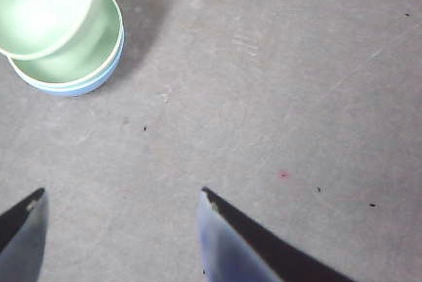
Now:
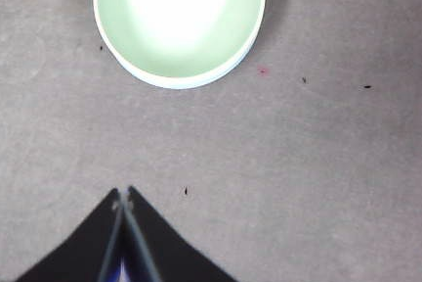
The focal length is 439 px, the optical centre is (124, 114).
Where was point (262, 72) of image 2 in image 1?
[283, 176]
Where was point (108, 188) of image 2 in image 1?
[133, 256]
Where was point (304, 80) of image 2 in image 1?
[318, 190]
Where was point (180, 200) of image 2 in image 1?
[197, 279]
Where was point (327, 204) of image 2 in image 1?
out of view
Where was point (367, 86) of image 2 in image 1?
[372, 204]
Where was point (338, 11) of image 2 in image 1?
[352, 136]
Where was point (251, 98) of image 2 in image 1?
[271, 196]
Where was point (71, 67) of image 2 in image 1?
[116, 140]
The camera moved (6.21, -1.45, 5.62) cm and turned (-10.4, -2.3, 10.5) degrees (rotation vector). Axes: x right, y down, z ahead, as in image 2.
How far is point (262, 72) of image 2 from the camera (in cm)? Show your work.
Match in image 1: (283, 176)
Lens distortion: small
Without the rotation = (283, 176) rotated by (10.4, 2.3, -10.5) degrees = (304, 65)
Parallax in x = 304 − 262 = 42 px
Pixels from centre = 304 − 124 = 180 px
Depth = (focal length × move right − pixels from centre × move ahead) ÷ parallax = (439 × 6.21 − 180 × 5.62) ÷ 42 = (2726.19 − 1011.6) ÷ 42 = 1714.59 ÷ 42 = 40.8 cm
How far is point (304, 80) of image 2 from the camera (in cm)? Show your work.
Match in image 1: (318, 190)
Lens distortion: small
Without the rotation = (318, 190) rotated by (10.4, 2.3, -10.5) degrees = (341, 72)
Parallax in x = 341 − 304 = 37 px
Pixels from centre = 341 − 124 = 217 px
Depth = (focal length × move right − pixels from centre × move ahead) ÷ parallax = (439 × 6.21 − 217 × 5.62) ÷ 37 = (2726.19 − 1219.54) ÷ 37 = 1506.65 ÷ 37 = 40.7 cm
